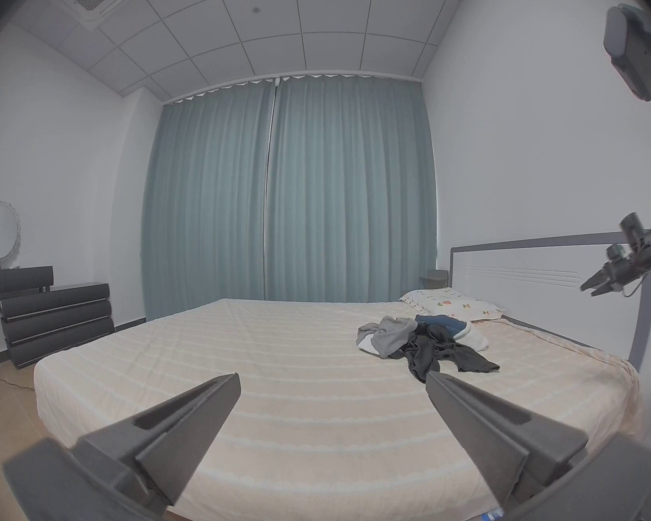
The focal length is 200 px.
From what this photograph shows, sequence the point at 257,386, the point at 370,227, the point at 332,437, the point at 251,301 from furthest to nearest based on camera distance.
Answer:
the point at 370,227
the point at 251,301
the point at 257,386
the point at 332,437

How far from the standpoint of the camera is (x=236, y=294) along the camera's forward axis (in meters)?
1.949

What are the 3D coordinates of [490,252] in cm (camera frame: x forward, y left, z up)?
(107.6, -104.4, 7.0)

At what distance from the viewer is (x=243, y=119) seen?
1.962 m

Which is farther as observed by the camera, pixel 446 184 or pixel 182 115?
pixel 182 115

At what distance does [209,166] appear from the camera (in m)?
1.969

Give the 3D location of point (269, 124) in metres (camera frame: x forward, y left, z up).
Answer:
(1.948, 0.597, 1.462)

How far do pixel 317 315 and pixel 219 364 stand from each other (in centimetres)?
72.1

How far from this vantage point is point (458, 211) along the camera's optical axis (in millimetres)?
1485

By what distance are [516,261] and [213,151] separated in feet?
9.172

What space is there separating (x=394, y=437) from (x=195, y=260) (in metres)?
2.291

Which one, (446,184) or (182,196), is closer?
(446,184)

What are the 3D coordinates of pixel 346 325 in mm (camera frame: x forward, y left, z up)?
(1002, -104, -328)

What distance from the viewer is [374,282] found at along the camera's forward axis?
75.18 inches

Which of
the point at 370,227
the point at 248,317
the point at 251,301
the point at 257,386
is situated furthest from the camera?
the point at 370,227

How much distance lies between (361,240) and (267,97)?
1961mm

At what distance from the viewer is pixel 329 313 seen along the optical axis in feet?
4.117

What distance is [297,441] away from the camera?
28.7 centimetres

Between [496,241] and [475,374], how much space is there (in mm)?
971

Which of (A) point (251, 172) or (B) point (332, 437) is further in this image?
(A) point (251, 172)

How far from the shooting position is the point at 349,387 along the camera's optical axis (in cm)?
46.6

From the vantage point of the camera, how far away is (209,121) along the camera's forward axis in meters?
1.978

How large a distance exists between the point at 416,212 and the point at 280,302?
1.533m
